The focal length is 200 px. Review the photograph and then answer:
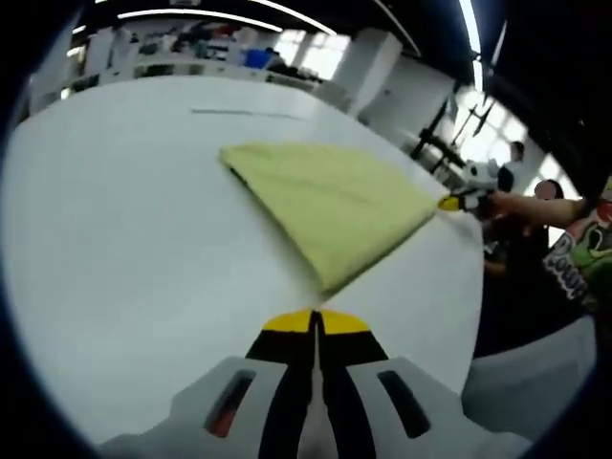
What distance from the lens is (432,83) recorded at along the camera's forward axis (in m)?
3.164

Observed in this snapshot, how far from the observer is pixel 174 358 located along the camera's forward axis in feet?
0.238

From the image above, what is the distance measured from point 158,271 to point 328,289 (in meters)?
0.125

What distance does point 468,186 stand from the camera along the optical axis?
374 millimetres

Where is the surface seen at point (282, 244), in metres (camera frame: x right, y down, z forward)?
(-0.026, 0.016, 0.165)

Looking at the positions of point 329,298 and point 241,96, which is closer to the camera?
point 329,298

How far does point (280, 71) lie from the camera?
210.5 centimetres

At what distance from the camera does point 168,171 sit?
0.553 ft

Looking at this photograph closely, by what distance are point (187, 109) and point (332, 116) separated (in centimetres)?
52.9

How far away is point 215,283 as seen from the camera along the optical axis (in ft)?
0.387

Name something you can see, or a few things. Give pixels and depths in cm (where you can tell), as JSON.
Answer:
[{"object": "yellow-green garment", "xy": [330, 206], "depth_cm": 22.3}, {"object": "white table", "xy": [124, 249]}]

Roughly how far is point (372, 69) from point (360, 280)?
177.24 inches

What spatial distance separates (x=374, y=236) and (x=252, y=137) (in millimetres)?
237

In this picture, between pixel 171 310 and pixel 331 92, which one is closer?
pixel 171 310

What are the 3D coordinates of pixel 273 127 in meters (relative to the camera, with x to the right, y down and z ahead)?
(-0.079, -0.187, 0.358)

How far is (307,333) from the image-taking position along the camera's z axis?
8.5cm

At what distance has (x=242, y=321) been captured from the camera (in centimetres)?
10.8
